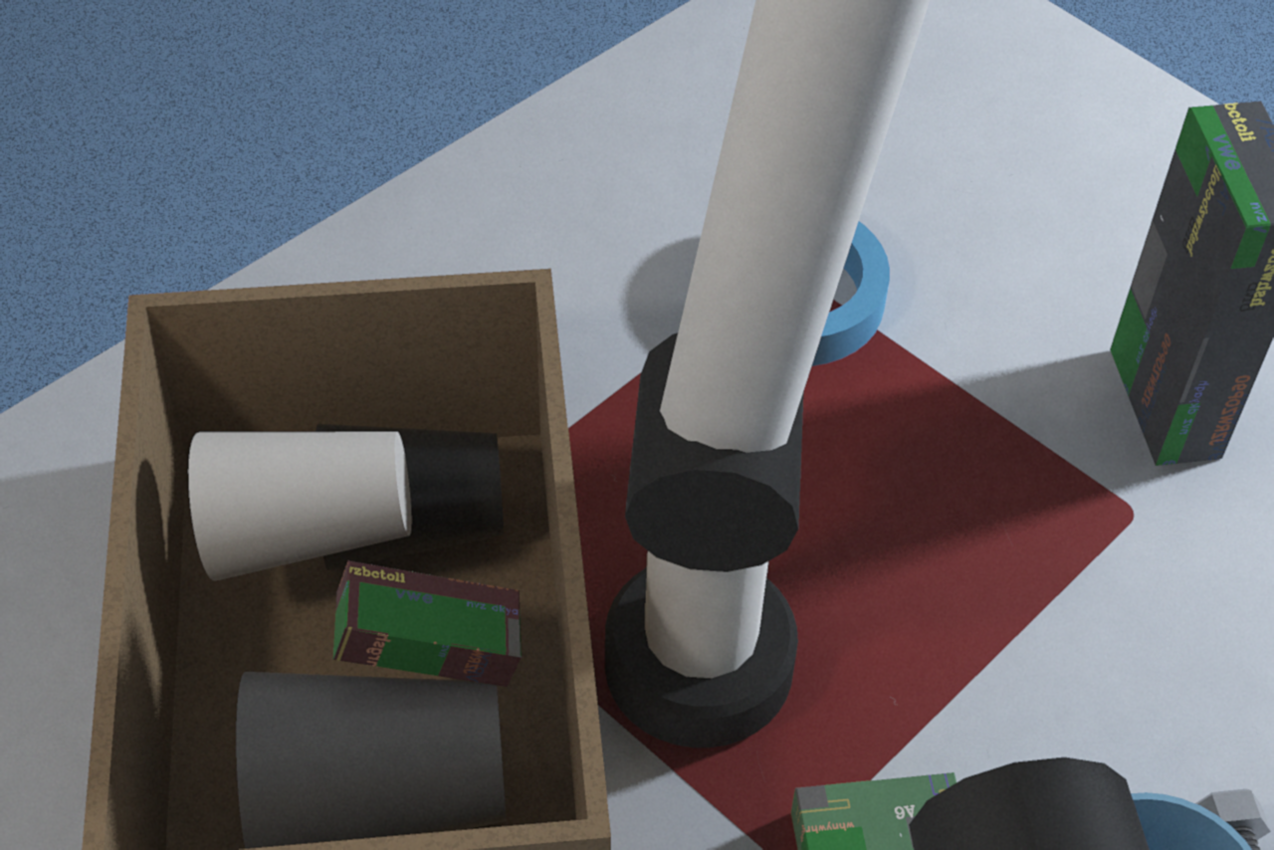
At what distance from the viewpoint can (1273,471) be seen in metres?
0.992

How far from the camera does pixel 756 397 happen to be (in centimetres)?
70.9

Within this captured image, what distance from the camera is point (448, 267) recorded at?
1073 millimetres

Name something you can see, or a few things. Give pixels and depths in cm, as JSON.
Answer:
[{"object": "cup", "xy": [365, 757], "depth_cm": 78.8}]

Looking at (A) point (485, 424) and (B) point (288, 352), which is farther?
(A) point (485, 424)

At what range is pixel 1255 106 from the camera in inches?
35.62

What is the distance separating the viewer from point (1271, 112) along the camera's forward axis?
7.457ft

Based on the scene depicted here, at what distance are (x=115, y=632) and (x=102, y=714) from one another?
3.8 cm

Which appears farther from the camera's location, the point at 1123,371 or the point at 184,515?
the point at 1123,371

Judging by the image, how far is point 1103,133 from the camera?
1.153 metres

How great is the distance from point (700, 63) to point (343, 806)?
1.900ft

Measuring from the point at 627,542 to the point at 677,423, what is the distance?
0.738 ft

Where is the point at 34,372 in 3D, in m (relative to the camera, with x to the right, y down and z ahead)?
(-0.632, -0.055, 1.982)

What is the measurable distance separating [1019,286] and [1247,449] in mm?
157

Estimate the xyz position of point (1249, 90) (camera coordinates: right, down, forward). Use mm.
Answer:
(744, -407, 2298)

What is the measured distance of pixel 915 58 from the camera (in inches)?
47.01

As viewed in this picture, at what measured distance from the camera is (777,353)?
2.261 feet

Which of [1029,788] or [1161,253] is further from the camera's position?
[1161,253]
